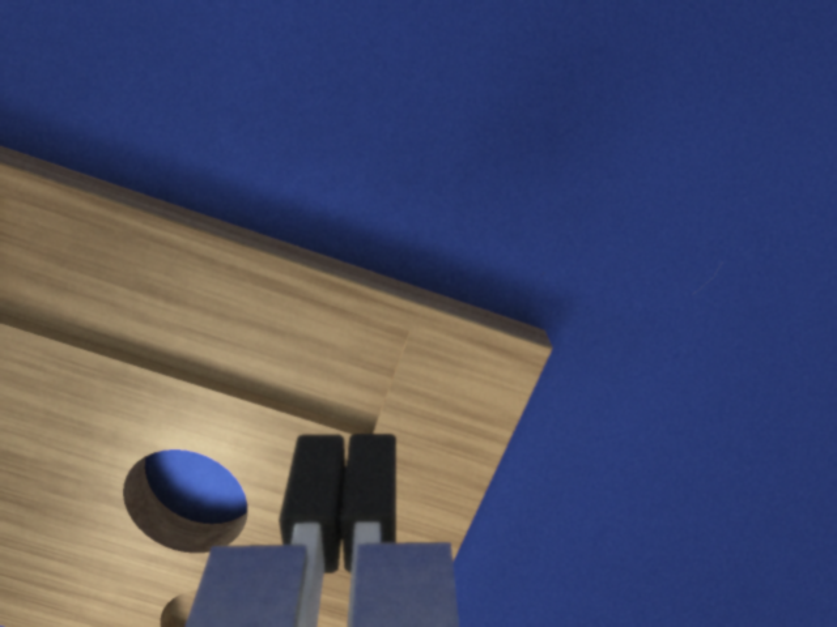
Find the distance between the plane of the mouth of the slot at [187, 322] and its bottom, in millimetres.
6 mm

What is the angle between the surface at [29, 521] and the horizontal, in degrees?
0 deg

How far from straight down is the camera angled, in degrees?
20 deg

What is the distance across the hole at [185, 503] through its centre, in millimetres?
43 mm

